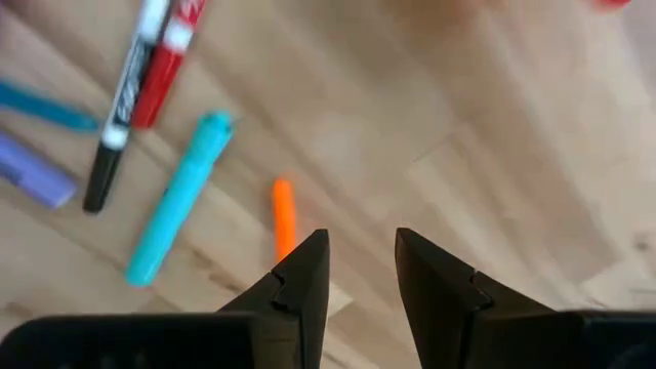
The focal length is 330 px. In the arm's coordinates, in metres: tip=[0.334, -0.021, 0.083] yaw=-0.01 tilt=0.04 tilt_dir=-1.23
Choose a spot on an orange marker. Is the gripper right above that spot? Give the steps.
Orange marker: pixel (282, 217)
Spot straight below the gripper: (349, 154)
Error right in the image ≈ -0.042 m
Error up in the image ≈ -0.038 m
Image right, in the arm's axes = (cos(yaw), sin(yaw)) = (cos(-0.01), sin(-0.01)) = (1.000, -0.010)
Image up, in the arm's axes = (-sin(yaw), cos(yaw)) = (0.010, 1.000)
Move = error right · image right + error up · image up = -0.042 · (1.000, -0.010) + (-0.038) · (0.010, 1.000) = (-0.042, -0.038) m
New position = tip + move = (0.334, -0.021) + (-0.042, -0.038) = (0.292, -0.059) m
Distance to move = √((-0.042)² + (-0.038)²) = 0.057 m
Lined up (within 0.02 m)? 0.057 ≥ 0.02, so no
